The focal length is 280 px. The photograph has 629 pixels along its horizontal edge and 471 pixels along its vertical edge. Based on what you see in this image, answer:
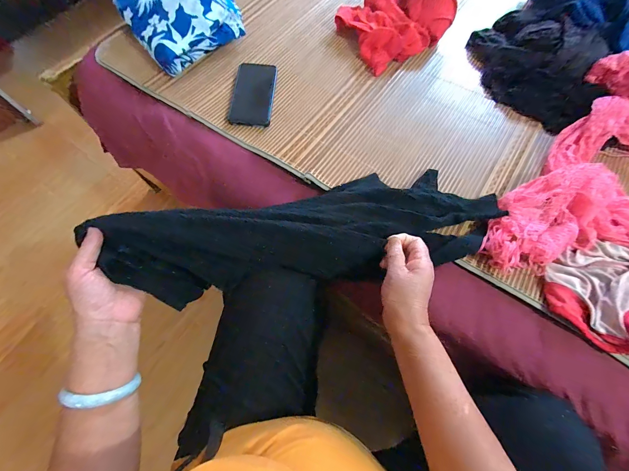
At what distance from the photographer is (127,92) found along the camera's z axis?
0.572 m

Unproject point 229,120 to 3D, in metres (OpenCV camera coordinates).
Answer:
(-0.156, -0.212, 0.518)

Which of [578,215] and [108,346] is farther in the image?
[578,215]

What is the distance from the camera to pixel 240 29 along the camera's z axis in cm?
58.5

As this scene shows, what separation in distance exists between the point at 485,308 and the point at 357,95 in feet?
1.448

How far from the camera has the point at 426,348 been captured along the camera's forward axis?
0.304m

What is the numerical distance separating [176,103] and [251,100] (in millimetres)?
144

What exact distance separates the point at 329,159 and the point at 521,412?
46.4 centimetres

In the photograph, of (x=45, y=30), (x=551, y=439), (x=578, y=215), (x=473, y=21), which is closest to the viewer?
(x=551, y=439)

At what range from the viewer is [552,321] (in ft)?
1.256

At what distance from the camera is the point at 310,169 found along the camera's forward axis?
1.573 feet

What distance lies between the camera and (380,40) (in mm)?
576

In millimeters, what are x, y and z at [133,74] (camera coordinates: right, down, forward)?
(-359, -322, 560)

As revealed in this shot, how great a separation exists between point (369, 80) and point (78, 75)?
2.037ft

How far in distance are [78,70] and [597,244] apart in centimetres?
101.6

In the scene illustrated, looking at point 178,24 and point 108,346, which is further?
point 178,24

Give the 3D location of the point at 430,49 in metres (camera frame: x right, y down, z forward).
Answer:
(0.257, -0.411, 0.621)

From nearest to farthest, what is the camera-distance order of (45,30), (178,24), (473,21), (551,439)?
(551,439), (178,24), (473,21), (45,30)

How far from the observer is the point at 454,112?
1.789 ft

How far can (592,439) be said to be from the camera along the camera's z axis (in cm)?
33.2

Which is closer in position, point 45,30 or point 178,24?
point 178,24

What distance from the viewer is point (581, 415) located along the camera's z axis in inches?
13.84

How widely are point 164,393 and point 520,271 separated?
880 mm
